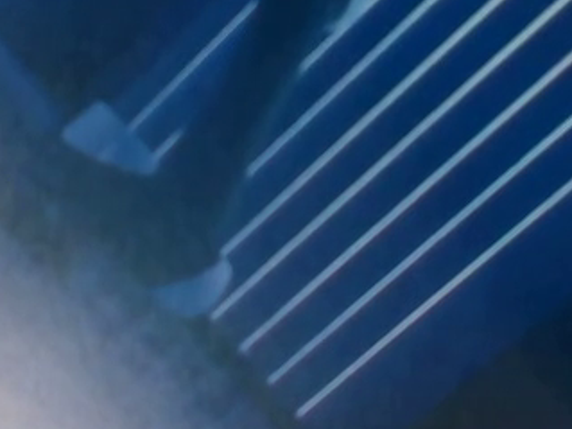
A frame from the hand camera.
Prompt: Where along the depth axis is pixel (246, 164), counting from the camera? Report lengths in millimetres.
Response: 122 millimetres

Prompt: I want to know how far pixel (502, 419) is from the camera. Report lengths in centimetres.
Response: 12.2 centimetres

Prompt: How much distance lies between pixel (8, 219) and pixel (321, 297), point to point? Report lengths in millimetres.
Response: 39 millimetres

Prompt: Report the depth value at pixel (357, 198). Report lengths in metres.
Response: 0.121 metres

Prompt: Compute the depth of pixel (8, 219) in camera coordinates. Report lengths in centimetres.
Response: 13.0 centimetres

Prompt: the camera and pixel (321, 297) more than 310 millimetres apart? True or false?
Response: False

